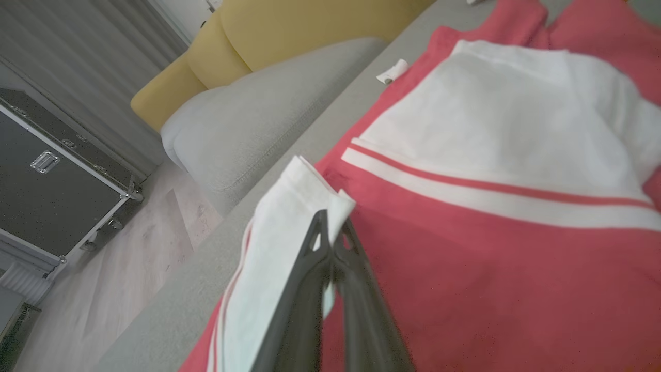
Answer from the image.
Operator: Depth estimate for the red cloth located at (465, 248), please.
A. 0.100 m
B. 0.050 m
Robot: A
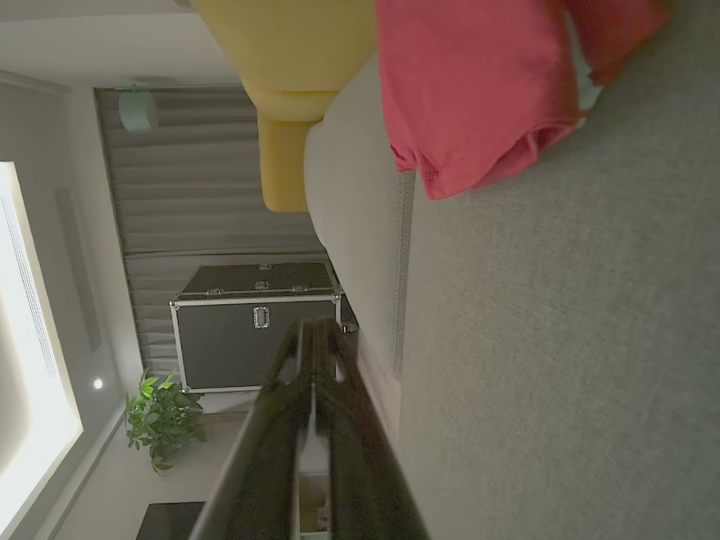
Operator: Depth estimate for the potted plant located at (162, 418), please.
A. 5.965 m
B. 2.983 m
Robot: B
